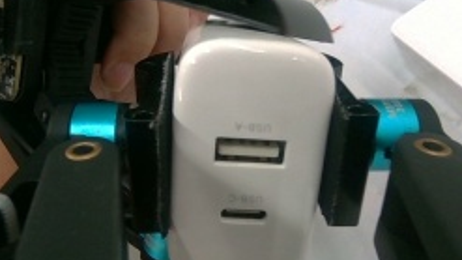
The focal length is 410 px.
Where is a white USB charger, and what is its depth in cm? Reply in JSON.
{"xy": [255, 79], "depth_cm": 8.6}
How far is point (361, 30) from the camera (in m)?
0.289
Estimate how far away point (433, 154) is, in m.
0.074
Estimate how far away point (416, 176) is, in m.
0.069
